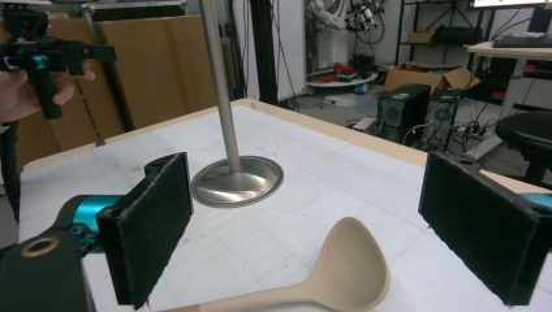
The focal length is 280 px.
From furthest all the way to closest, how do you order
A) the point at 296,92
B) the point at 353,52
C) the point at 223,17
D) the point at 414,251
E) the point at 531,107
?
the point at 353,52, the point at 296,92, the point at 223,17, the point at 531,107, the point at 414,251

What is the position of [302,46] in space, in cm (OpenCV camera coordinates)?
(25.3, -102.9, 265.3)

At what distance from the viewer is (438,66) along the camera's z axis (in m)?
2.636

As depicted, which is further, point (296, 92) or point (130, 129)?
point (296, 92)

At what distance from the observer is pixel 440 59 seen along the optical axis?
295.4 cm

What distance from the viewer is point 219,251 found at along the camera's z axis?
318mm

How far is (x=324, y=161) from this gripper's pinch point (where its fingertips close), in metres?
0.371

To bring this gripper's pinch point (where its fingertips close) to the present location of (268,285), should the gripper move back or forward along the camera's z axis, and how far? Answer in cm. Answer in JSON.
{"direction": "forward", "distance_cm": 16.3}

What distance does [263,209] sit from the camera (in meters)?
0.377

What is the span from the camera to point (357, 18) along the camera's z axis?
2.858m

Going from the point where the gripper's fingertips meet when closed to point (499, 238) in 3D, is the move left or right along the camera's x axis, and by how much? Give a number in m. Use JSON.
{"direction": "right", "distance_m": 0.044}

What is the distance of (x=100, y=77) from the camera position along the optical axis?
1648 mm

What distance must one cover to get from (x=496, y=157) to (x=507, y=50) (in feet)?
2.065

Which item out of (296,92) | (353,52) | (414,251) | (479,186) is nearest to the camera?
(479,186)

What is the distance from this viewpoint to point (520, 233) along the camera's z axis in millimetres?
60

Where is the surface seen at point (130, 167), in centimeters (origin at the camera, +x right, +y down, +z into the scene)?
(-27.1, 2.2, 52.8)

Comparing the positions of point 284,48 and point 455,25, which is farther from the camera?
point 455,25

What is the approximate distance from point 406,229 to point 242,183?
229mm

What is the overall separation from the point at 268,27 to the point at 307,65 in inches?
74.36

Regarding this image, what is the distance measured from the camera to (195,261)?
309 millimetres

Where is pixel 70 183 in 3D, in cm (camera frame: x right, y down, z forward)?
(-35.9, 5.0, 49.2)

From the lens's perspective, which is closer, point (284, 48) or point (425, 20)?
point (284, 48)

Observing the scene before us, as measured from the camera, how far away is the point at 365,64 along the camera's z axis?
3232 millimetres

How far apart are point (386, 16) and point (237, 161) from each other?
3367 millimetres

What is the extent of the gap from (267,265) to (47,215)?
13.78 inches

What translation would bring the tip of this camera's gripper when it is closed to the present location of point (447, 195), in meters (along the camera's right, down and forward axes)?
(0.043, 0.006, -0.027)

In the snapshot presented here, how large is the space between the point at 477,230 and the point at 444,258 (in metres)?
0.251
